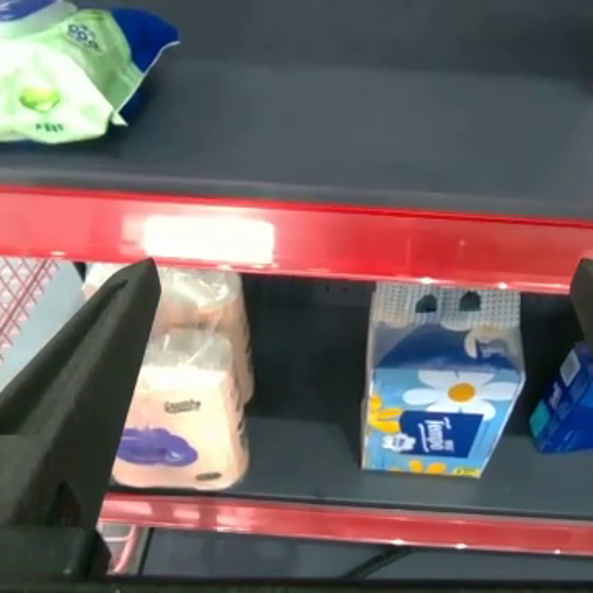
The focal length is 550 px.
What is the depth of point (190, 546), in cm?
91.8
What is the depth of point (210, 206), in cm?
27.9
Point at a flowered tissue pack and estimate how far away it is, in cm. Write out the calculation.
Location: (445, 356)
Endpoints: (369, 376), (520, 385)
Size in pixels = √((520 − 369)² + (385 − 376)²) = 151 px
Physical size ≈ 13.2 cm
Depth = focal length × physical size ÷ size in pixels = 550 × 13.2 ÷ 151 = 48.1 cm
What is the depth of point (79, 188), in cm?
29.1
